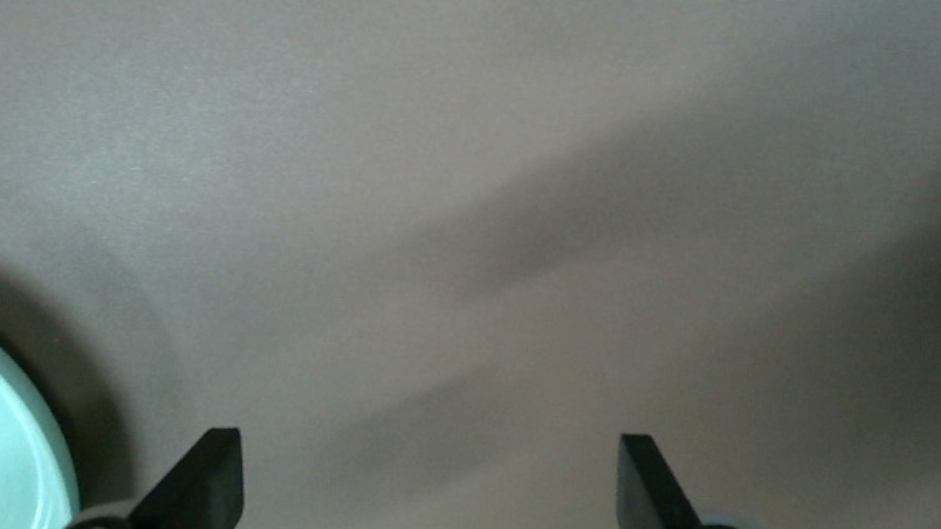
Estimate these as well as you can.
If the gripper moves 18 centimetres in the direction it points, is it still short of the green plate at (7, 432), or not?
Nope.
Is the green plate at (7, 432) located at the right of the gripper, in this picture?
Nope.
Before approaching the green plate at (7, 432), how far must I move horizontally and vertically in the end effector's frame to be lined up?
17.3 centimetres left and 2.8 centimetres down.
